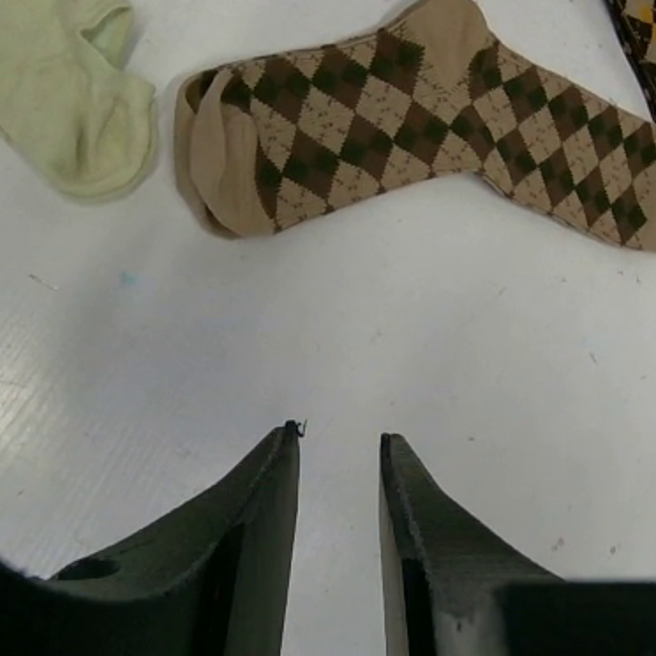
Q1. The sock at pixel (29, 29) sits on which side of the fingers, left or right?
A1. For alignment with the sock at pixel (29, 29), the direction of travel is left.

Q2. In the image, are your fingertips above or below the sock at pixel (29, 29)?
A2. In the image, the fingertips are below the sock at pixel (29, 29).

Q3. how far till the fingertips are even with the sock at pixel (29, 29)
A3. The sock at pixel (29, 29) lies ahead of the gripper tips, along the gripper axis, by 19.5 centimetres.

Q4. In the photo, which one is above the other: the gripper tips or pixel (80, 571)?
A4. In the photo, the gripper tips are above pixel (80, 571).

